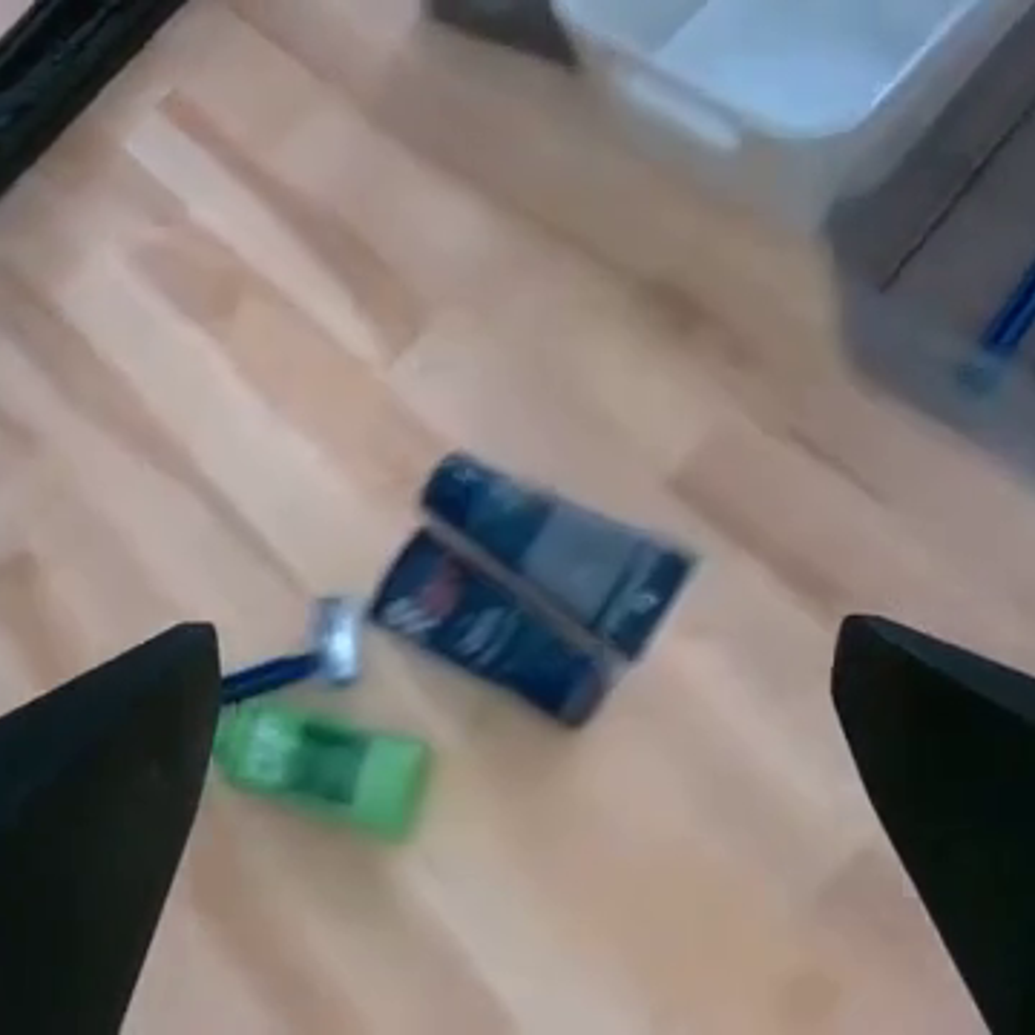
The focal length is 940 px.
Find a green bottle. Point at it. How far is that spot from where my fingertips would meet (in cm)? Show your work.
Where the fingertips would meet: at (553, 673), depth ≈ 10.9 cm
Green bottle: at (297, 757), depth ≈ 35.1 cm
Ahead = object depth - fingertip depth = 35.1 - 10.9 = 24.2 cm
Right of the fingertips ≈ -7.2 cm
Down from the fingertips ≈ 7.3 cm
Straight-line distance = sqrt(ahead^2 + right^2 + down^2) = sqrt(24.2^2 + (-7.2)^2 + 7.3^2) = 26.3 cm
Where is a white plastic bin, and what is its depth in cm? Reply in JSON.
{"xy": [783, 90], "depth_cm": 39.5}
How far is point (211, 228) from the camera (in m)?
0.481
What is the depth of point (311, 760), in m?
0.349
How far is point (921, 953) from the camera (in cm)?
29.2
